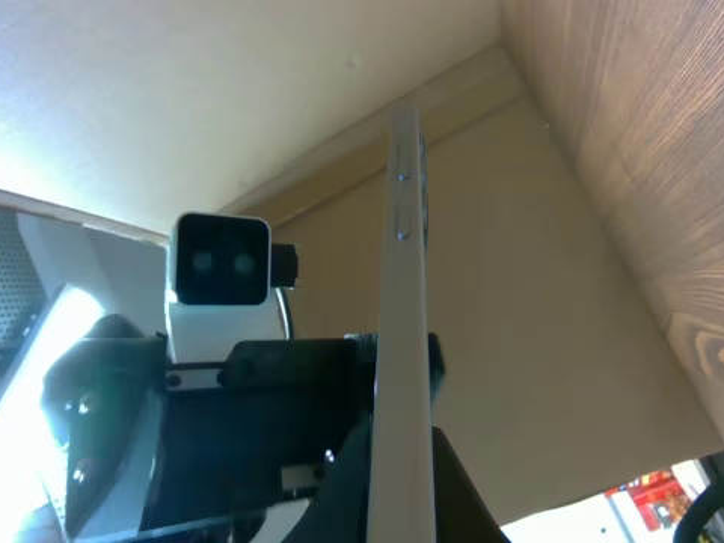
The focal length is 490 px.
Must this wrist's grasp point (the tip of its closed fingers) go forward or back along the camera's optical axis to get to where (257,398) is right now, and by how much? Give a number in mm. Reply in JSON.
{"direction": "forward", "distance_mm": 97}

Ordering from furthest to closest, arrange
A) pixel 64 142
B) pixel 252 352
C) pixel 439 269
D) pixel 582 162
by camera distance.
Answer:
pixel 439 269 > pixel 582 162 > pixel 64 142 > pixel 252 352

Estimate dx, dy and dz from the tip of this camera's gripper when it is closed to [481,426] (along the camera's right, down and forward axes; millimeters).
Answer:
(198, 228, 723)

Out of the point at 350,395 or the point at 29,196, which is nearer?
the point at 350,395

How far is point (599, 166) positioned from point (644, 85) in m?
0.262

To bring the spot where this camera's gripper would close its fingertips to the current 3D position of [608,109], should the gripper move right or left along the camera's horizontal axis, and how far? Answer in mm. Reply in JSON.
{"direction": "right", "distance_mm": 270}

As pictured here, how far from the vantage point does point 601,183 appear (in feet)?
2.271

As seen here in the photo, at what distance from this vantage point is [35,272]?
209.1cm

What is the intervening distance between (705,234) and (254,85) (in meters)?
0.607

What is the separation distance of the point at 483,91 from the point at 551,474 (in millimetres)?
673

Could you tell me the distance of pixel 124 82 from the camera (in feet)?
2.045

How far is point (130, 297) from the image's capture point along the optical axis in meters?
2.569

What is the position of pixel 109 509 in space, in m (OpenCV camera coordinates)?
(-0.076, 0.072, 0.153)

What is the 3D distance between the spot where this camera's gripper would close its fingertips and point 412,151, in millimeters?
72

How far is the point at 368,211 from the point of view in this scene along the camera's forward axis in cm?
93.5

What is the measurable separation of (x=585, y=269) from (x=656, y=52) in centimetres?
46.4

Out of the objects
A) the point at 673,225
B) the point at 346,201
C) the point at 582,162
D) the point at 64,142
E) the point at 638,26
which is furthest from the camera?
the point at 346,201

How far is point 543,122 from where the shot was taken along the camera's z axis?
82.7 centimetres

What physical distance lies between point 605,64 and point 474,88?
1.390 ft

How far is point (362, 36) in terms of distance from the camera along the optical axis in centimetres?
71.9

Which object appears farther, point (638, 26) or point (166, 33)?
point (166, 33)

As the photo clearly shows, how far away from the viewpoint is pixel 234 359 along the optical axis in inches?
7.61

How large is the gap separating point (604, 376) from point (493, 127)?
46.5cm

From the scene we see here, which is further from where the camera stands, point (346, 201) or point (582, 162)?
point (346, 201)

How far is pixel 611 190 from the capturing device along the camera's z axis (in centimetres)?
66.4

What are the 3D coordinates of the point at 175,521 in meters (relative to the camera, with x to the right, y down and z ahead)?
(-0.060, 0.081, 0.162)

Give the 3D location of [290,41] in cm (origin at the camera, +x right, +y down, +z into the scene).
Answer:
(-9.6, -31.3, 67.2)
